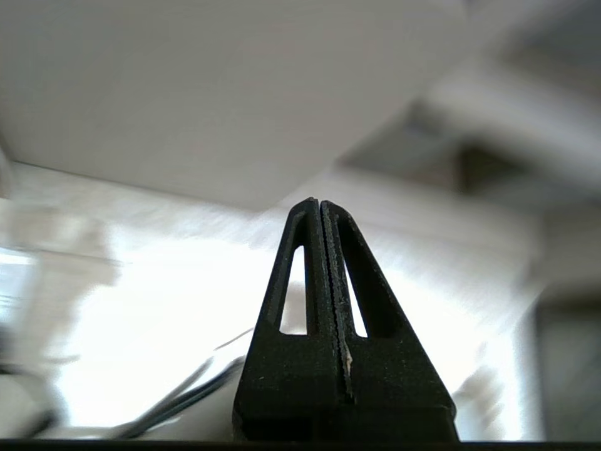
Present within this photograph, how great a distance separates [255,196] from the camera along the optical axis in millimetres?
656

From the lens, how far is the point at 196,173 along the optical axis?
1.920 feet

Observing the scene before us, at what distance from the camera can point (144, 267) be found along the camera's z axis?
0.610 metres

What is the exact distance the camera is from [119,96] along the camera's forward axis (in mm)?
419

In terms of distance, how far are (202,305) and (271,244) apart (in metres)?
0.157

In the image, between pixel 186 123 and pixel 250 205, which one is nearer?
pixel 186 123

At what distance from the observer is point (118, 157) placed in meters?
0.546

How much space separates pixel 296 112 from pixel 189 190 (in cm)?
28.1

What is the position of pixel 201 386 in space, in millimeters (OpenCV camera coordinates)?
(-150, 242, 601)

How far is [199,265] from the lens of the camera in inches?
25.40

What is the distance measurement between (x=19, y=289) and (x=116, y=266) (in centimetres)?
13.0

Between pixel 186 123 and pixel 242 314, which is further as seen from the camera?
pixel 242 314

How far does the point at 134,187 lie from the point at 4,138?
0.179 m

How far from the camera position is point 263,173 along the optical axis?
577mm

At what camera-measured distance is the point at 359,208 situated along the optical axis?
0.781m

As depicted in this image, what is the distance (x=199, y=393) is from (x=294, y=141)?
1.298ft

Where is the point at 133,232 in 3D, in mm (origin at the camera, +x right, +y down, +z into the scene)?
(-257, 9, 611)

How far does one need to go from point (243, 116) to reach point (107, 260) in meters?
0.318

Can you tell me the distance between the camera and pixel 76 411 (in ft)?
1.765

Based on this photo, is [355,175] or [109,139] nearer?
[109,139]

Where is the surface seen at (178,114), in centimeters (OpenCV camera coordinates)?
(-13.6, -12.3, 44.5)
